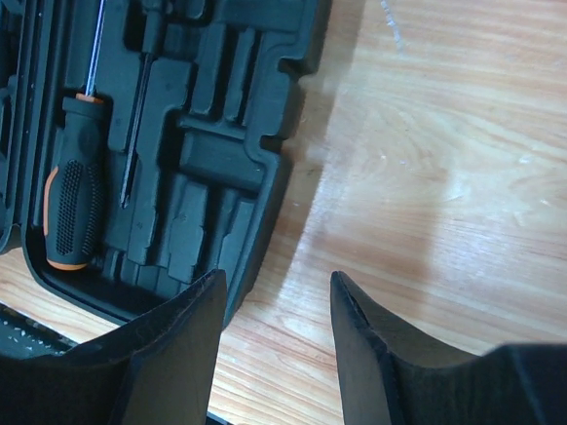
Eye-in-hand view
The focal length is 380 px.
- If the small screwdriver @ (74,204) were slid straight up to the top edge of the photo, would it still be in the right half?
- No.
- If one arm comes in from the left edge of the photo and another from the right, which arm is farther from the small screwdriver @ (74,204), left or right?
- Right.
